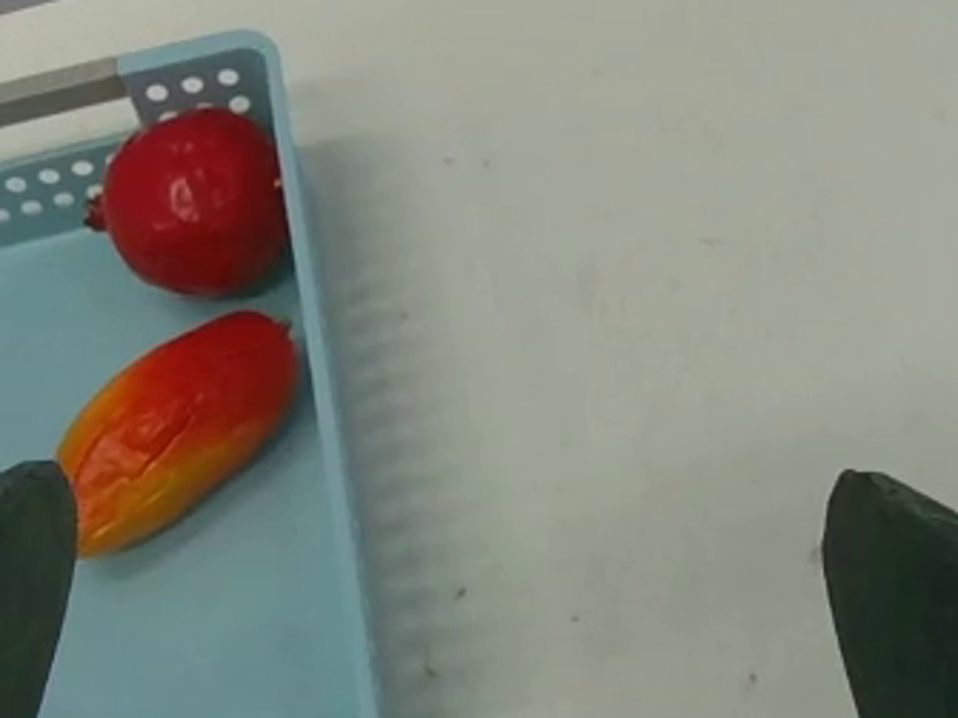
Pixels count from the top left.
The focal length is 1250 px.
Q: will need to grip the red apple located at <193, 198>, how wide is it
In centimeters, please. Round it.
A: 7cm
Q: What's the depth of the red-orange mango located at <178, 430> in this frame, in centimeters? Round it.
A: 44cm
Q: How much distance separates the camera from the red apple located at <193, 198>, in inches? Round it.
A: 19in
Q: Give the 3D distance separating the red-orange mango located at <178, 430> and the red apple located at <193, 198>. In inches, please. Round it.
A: 4in
